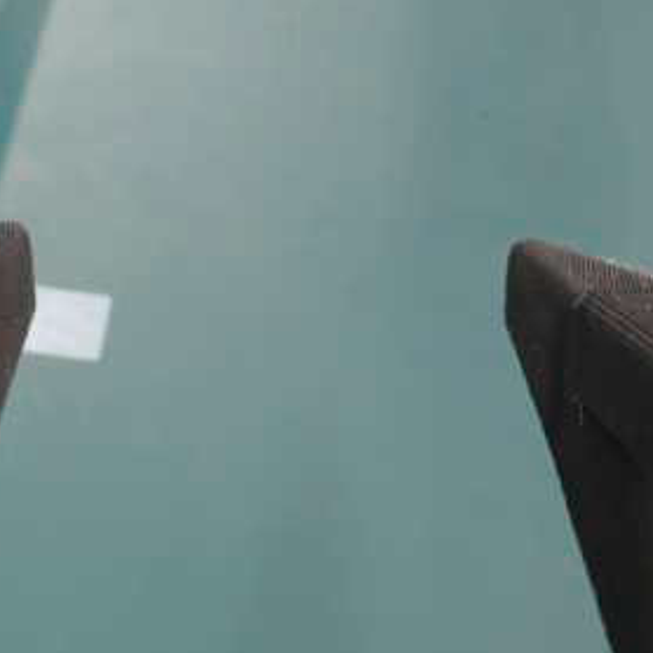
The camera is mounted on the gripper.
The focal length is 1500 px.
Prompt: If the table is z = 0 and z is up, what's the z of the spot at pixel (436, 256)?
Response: Its height is 0.000m.

